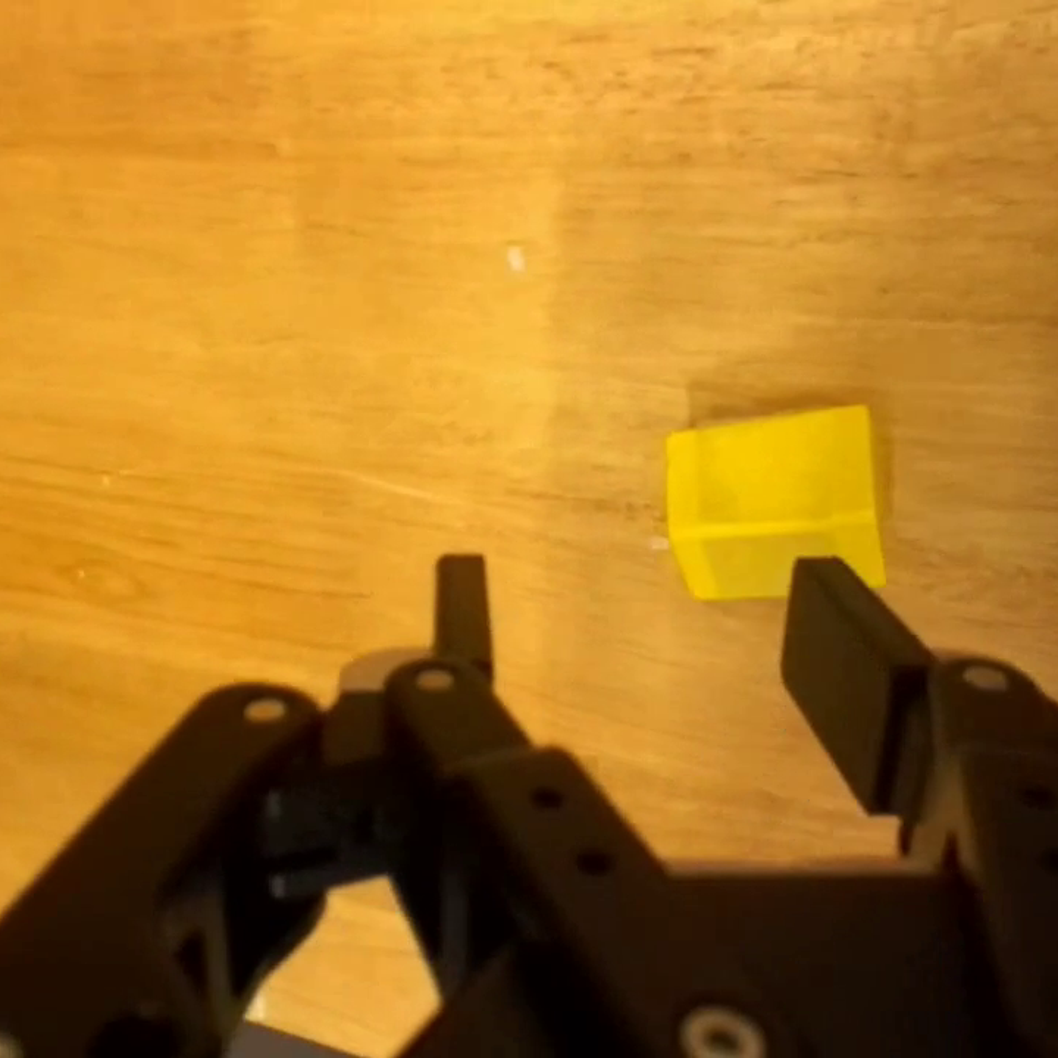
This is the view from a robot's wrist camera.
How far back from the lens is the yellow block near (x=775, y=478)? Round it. Around 9 inches
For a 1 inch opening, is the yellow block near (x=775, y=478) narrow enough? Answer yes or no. No
